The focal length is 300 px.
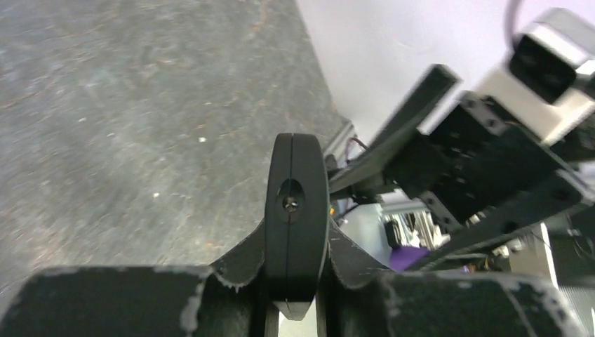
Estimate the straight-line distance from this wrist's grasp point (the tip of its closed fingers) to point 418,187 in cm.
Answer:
14.4

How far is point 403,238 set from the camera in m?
1.010

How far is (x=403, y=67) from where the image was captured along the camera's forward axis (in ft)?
2.432

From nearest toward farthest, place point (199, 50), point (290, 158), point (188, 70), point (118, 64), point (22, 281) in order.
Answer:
point (290, 158) < point (22, 281) < point (118, 64) < point (188, 70) < point (199, 50)

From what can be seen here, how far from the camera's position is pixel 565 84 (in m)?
0.173

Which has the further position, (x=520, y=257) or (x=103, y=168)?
(x=520, y=257)

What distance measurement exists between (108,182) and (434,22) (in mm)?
708

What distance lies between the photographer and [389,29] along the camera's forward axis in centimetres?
71.4

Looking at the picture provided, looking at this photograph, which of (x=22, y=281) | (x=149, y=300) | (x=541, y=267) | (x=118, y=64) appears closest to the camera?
(x=149, y=300)

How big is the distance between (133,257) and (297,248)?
281 mm

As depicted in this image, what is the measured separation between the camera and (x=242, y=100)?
0.471 metres

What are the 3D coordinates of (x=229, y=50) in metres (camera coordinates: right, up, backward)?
(-0.113, 0.183, -0.465)

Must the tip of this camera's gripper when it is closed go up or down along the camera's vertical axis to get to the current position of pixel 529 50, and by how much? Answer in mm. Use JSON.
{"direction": "up", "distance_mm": 89}

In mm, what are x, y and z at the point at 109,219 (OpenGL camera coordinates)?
(-177, -46, -274)

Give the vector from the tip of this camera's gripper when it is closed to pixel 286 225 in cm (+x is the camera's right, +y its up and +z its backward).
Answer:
(-0.1, 0.8, 8.4)

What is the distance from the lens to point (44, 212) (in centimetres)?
23.5

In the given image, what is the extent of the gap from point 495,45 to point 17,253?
0.834 m

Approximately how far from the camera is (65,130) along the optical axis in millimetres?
258

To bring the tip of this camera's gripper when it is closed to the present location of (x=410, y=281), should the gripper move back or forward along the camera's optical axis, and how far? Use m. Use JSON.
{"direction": "back", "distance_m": 0.116}

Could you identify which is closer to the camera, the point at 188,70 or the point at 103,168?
the point at 103,168

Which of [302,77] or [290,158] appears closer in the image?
[290,158]

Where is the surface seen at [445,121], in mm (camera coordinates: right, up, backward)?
(112, 37, -236)

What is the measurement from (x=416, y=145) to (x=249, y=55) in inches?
14.25

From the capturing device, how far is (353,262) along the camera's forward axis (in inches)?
3.08

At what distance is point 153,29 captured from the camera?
0.353 meters

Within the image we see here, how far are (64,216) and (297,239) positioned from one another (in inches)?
10.48

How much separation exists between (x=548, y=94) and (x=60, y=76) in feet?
1.231
